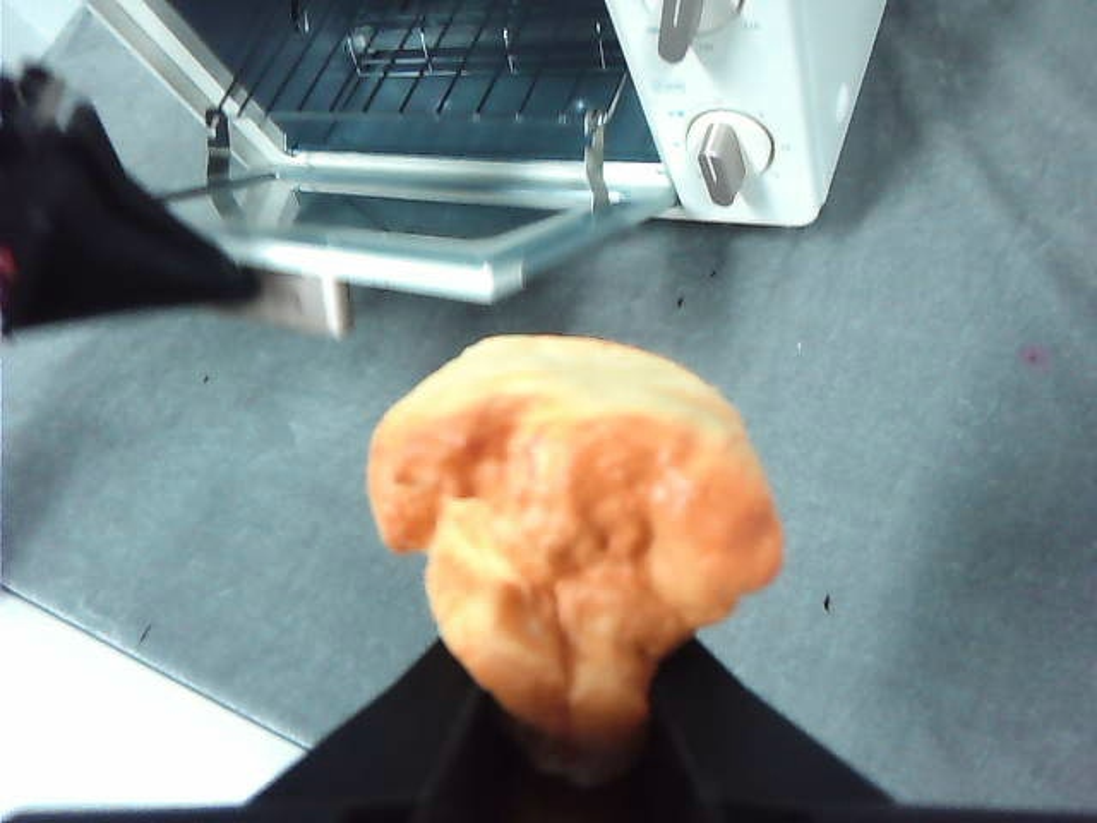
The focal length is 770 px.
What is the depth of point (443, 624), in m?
0.09
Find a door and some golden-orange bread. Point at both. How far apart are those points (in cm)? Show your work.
Door: at (431, 264), depth ≈ 27.9 cm
Golden-orange bread: at (575, 498), depth ≈ 8.1 cm
Gap across the image ≈ 7.8 cm
Depth gap = 27.9 - 8.1 = 19.8 cm
Straight-line distance = sqrt(gap across the image^2 + depth gap^2) = sqrt(7.8^2 + 19.8^2) = 21.3 cm
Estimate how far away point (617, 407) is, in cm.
8.6
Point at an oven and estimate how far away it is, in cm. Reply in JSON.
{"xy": [772, 103], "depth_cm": 29.6}
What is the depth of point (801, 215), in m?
0.35
